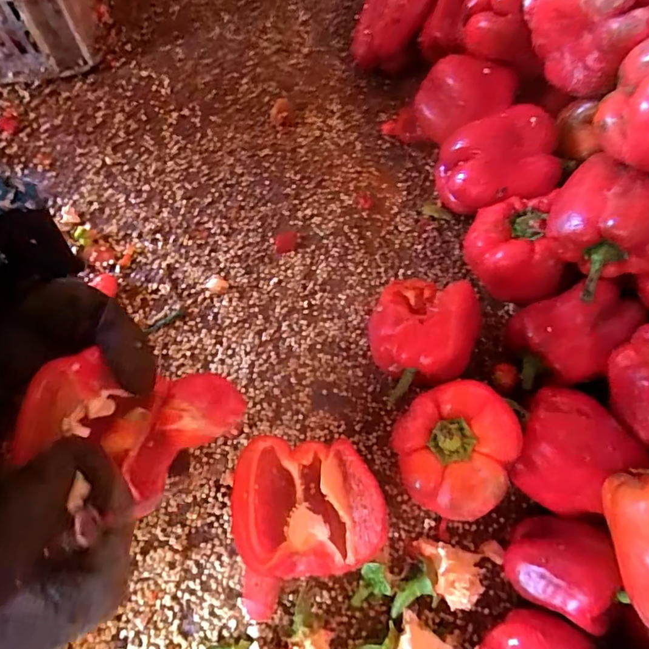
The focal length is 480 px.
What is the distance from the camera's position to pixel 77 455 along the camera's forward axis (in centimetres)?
24.5

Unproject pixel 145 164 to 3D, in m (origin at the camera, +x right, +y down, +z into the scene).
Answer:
(-0.195, -0.175, 0.516)

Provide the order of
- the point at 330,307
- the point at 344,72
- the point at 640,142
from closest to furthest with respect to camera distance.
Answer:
the point at 640,142
the point at 330,307
the point at 344,72

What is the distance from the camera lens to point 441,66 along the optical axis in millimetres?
487

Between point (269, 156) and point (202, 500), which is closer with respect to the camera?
point (202, 500)

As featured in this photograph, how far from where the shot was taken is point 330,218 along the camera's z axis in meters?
0.50

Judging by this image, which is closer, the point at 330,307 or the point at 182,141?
the point at 330,307

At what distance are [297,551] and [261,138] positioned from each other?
423mm

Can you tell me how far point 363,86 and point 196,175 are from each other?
9.19 inches

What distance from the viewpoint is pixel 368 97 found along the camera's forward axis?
1.875ft

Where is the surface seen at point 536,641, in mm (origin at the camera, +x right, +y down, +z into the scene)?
(150, 225, 339)

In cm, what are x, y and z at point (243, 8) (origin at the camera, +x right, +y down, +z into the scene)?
(-10.3, -40.2, 60.2)

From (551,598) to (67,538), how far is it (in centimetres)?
31.6

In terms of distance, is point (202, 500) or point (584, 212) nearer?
point (584, 212)

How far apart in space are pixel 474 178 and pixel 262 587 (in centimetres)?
41.0

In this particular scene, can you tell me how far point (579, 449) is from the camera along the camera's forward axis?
36.2 centimetres

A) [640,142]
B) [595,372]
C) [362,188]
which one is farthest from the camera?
[362,188]

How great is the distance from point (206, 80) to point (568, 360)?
49.7 centimetres

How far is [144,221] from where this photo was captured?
0.49 m

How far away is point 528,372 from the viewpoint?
1.373 ft

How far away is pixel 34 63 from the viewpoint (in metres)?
0.54

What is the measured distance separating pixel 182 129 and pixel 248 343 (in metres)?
0.27

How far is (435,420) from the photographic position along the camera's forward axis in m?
0.36
